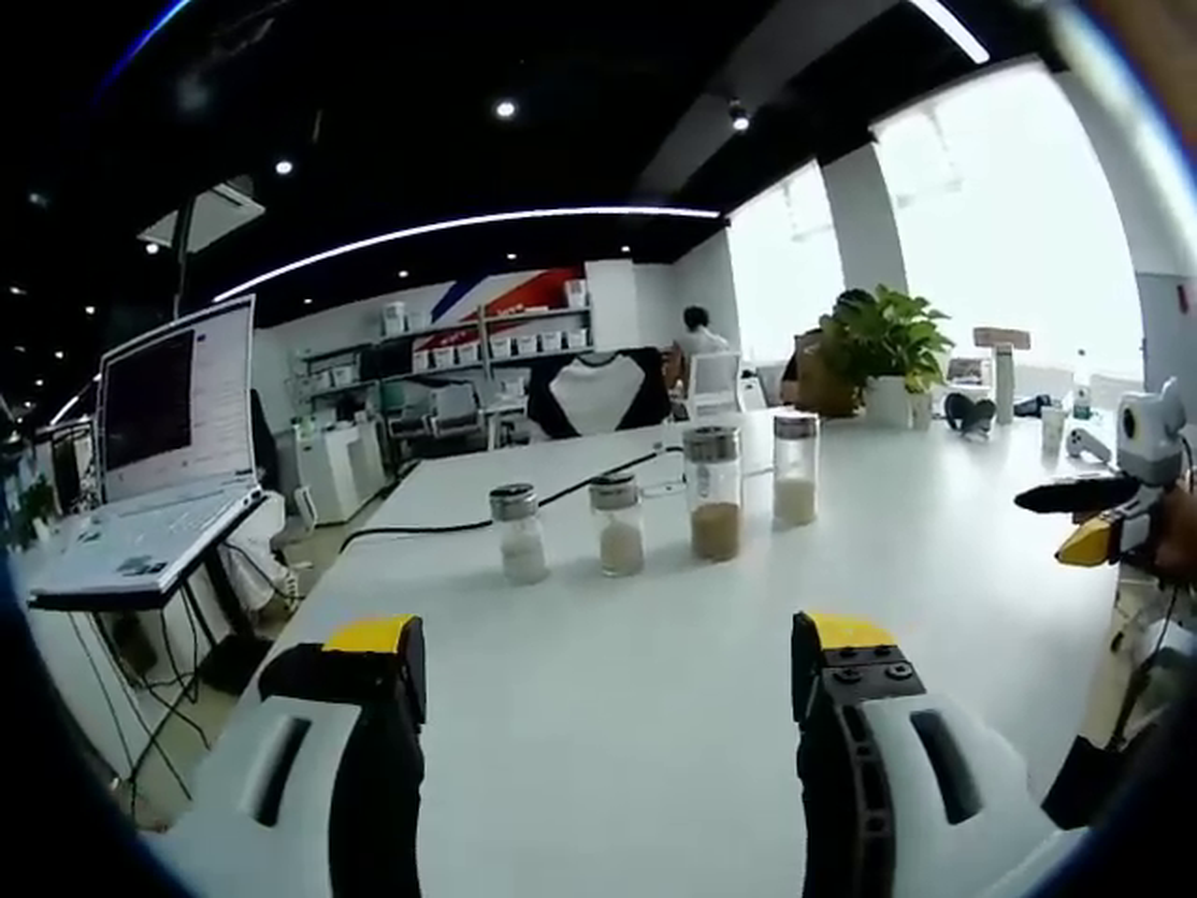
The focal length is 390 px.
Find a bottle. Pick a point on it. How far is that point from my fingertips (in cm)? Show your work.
Where the fingertips would meet: at (605, 597), depth: about 12.4 cm
Bottle: at (707, 448), depth: about 33.9 cm
Ahead = object depth - fingertip depth = 33.9 - 12.4 = 21.5 cm
Right of the fingertips: about 8.6 cm
Down from the fingertips: about -4.9 cm
Straight-line distance = sqrt(ahead^2 + right^2 + down^2) = sqrt(21.5^2 + 8.6^2 + (-4.9)^2) = 23.7 cm
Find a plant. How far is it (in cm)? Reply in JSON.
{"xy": [883, 335], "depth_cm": 75.1}
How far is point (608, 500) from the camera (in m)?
0.341
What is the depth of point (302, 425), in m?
2.857
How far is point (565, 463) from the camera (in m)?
0.827
